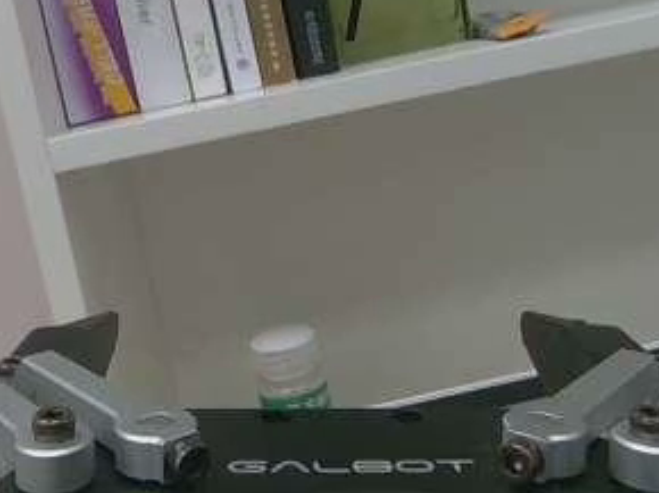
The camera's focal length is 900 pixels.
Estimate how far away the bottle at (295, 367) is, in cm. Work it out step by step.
Physical size ≈ 3.6 cm
Opposite edges: (257, 374), (320, 364)
Apparent size = √((320 - 257)² + (374 - 364)²) = 64 px
Depth = focal length · physical size / apparent size = 900 · 3.6 / 64 = 50.6 cm
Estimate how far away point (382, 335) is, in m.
0.720
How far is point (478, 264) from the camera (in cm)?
71.8
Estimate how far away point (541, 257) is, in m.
0.720
